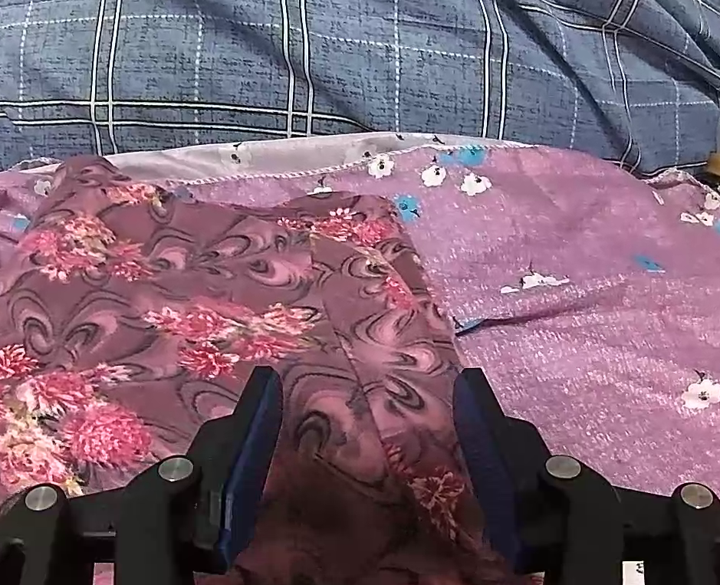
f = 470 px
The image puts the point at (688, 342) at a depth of 9 inches.
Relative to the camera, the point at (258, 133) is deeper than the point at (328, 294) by 5 inches.
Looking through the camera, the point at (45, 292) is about 7 inches away.
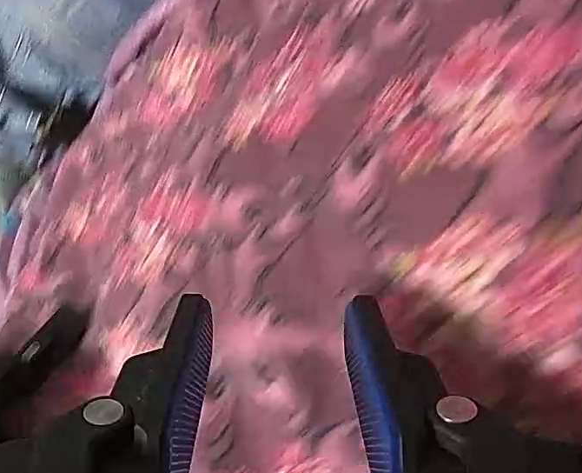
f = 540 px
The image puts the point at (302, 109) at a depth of 8 inches.
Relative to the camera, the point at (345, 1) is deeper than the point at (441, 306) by 3 inches.
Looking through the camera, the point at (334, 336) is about 6 inches away.
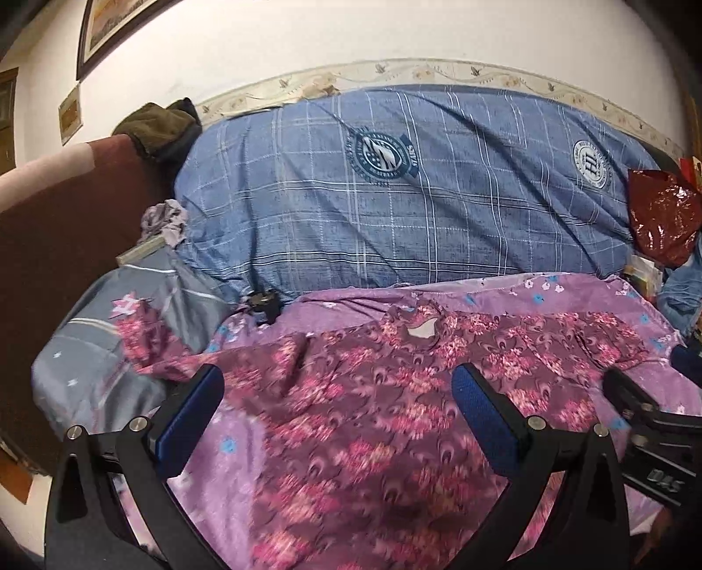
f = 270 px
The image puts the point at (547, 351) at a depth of 13 inches.
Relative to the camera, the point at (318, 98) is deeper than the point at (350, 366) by 6 inches.
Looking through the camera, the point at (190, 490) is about 9 inches away.
